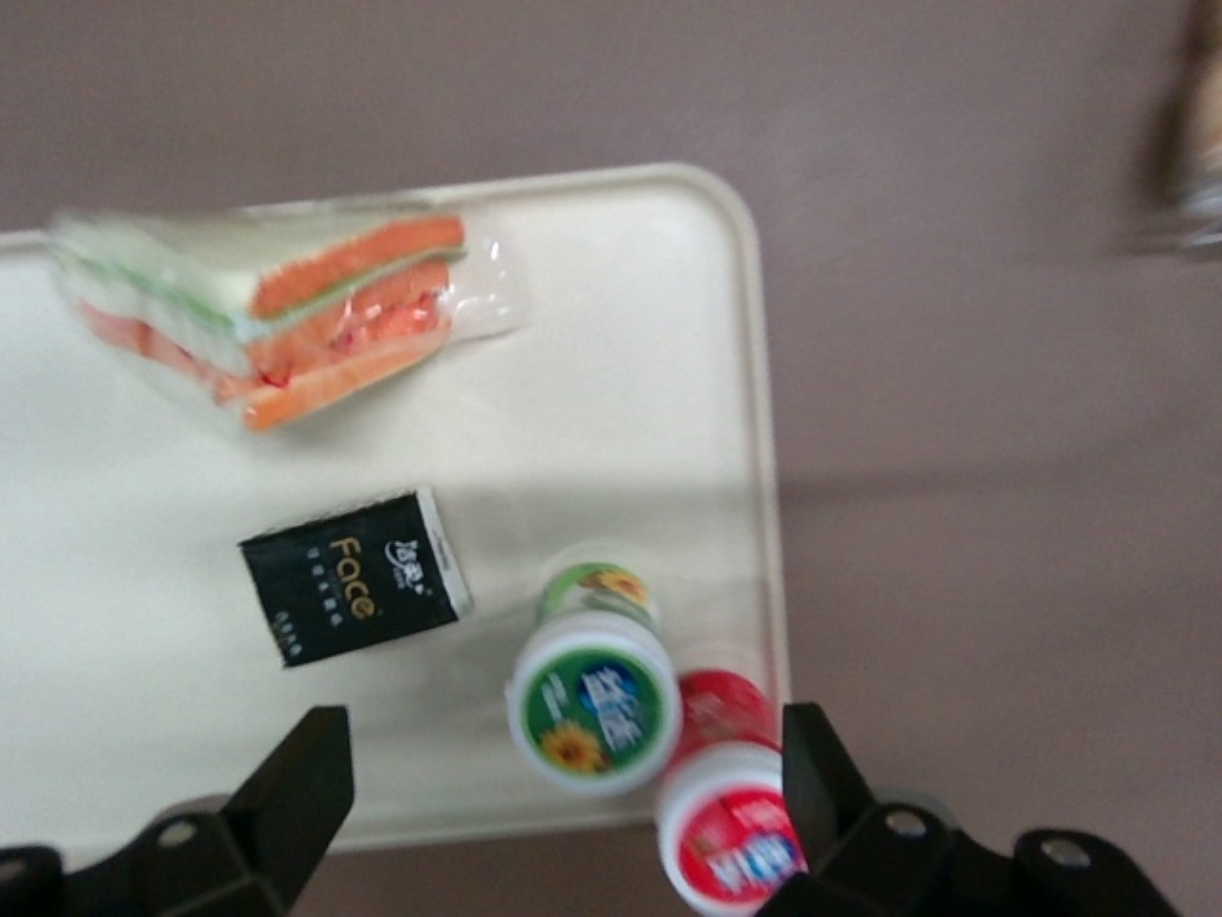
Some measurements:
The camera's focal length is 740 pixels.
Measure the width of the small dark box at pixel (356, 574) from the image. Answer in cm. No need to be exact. 5 cm
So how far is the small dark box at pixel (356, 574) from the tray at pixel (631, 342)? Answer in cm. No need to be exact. 14 cm
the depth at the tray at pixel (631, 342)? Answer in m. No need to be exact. 0.30 m
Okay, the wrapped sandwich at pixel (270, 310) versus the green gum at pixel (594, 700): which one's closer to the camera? the wrapped sandwich
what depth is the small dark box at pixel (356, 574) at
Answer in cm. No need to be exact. 28 cm
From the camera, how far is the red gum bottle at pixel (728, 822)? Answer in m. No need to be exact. 0.24 m
